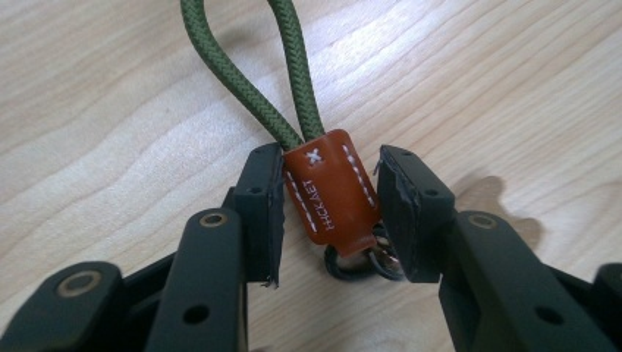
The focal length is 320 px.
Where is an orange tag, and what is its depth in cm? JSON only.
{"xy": [327, 179], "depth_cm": 9.7}
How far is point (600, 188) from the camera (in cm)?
13.4
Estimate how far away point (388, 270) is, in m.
0.12
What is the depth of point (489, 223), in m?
0.07
